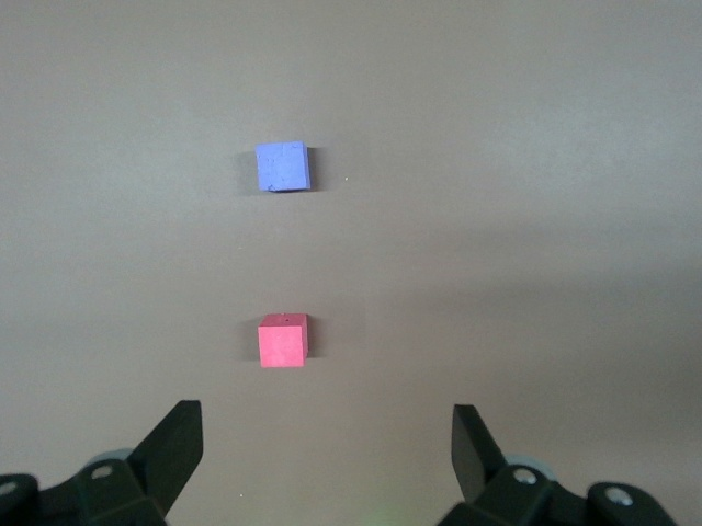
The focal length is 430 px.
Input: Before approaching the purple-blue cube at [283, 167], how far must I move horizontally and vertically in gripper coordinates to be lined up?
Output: 8 centimetres to the left and 16 centimetres up
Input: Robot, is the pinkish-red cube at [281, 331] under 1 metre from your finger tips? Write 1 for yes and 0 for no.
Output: 1
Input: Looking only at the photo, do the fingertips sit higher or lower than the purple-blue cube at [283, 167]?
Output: lower
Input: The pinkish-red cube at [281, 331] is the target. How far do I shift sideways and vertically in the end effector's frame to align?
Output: 9 centimetres to the left and 6 centimetres down
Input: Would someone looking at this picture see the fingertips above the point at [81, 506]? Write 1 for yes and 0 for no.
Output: 1
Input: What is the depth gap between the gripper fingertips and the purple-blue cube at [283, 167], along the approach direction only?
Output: 40 centimetres
